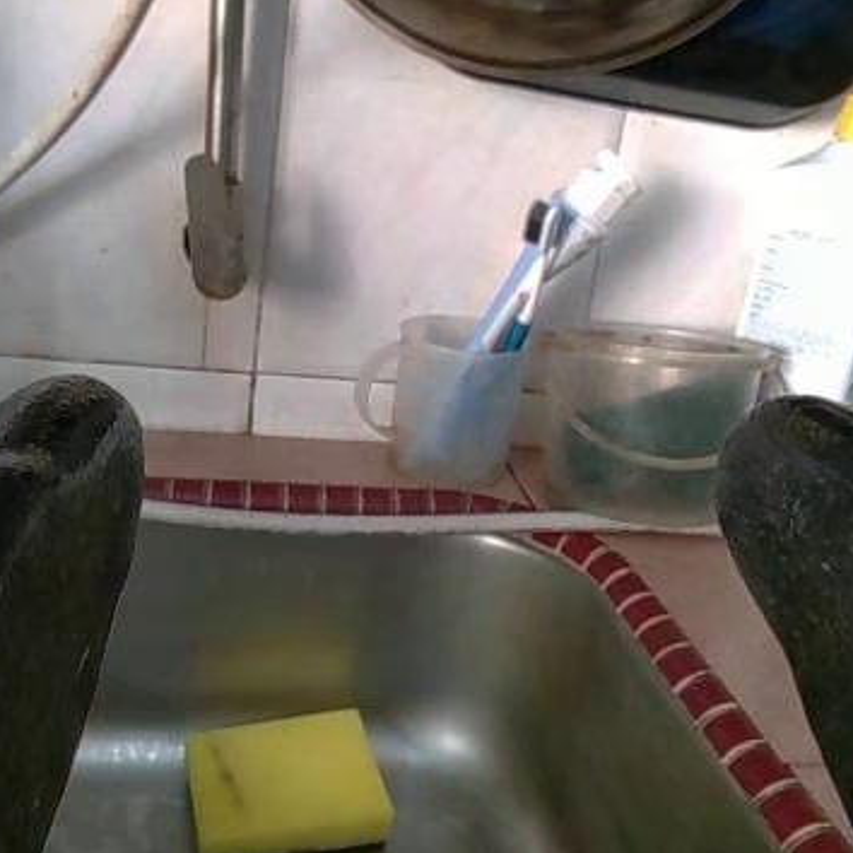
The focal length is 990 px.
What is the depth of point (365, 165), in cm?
52.1
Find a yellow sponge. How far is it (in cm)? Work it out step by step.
Pixel: (280, 786)
Edges: (193, 801), (379, 774)
Span in pixels = √((379 - 193)² + (801 - 774)²) = 188 px
True span ≈ 9.2 cm
Distance from the camera = focal length × true span / span in pixels = 990 × 9.2 / 188 = 48.4 cm
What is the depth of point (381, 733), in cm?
52.9
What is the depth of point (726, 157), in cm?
55.0
